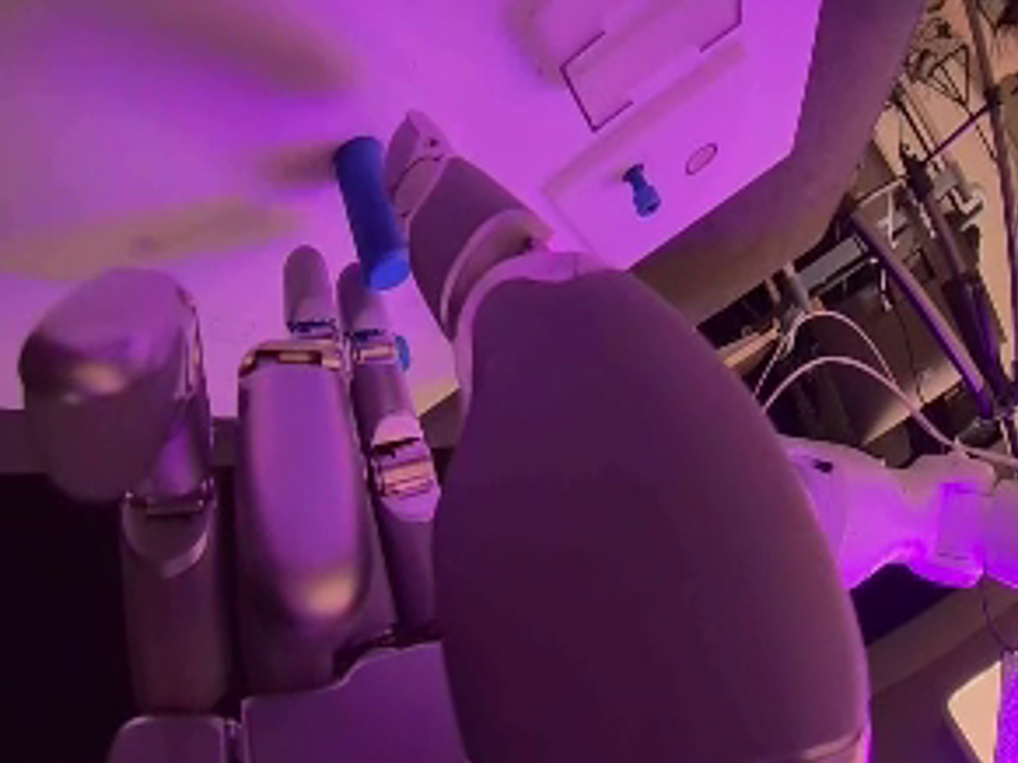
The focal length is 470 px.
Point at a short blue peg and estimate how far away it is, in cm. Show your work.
Position in the image: (369, 194)
Edges: (354, 138), (390, 288)
Apparent size = √((390 - 354)² + (288 - 138)²) = 154 px
Actual size ≈ 4.5 cm
Depth = focal length · actual size / apparent size = 470 · 4.5 / 154 = 13.7 cm
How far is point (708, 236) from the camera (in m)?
0.385
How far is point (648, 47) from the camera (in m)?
0.145
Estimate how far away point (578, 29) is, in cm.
13.1
